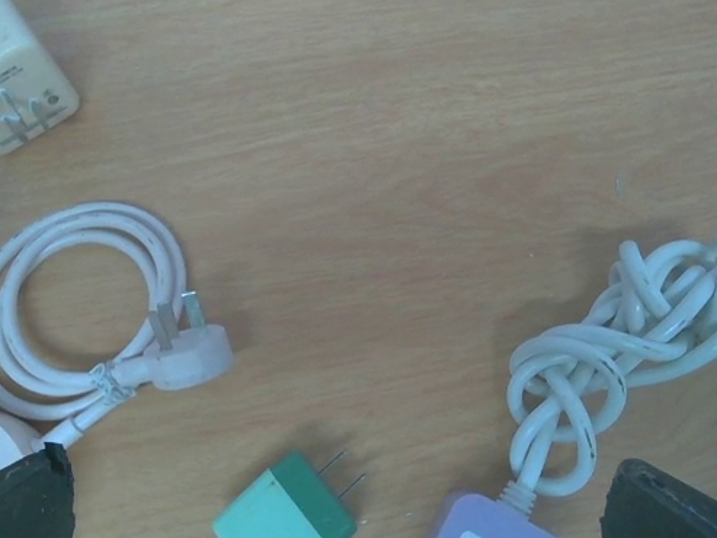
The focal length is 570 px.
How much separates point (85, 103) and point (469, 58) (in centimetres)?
21.7

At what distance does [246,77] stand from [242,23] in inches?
1.54

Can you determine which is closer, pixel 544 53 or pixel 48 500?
pixel 48 500

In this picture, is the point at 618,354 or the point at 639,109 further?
the point at 639,109

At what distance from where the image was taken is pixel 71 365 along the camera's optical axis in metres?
0.264

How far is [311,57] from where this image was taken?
12.87 inches

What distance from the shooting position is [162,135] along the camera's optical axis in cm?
31.0

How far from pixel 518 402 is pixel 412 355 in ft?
0.166

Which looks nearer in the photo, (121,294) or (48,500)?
(48,500)

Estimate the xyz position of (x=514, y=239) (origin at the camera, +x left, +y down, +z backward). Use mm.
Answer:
(-76, -14, -285)

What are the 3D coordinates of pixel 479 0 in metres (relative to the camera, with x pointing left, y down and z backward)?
(-0.070, -0.156, -0.340)

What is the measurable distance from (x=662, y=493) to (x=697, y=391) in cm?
21.0

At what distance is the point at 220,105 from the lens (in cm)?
31.6

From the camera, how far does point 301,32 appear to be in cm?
33.3

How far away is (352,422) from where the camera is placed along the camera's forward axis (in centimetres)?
25.4

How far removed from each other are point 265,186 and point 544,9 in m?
0.193

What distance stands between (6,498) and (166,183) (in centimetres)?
24.3

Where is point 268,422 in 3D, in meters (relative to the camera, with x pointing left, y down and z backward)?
(0.041, 0.069, -0.254)

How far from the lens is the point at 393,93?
12.48 inches

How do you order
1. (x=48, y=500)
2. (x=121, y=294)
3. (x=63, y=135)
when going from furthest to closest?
(x=63, y=135)
(x=121, y=294)
(x=48, y=500)

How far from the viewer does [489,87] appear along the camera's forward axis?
0.318 metres

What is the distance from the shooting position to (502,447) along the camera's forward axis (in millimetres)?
250

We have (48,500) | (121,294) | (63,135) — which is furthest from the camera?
(63,135)
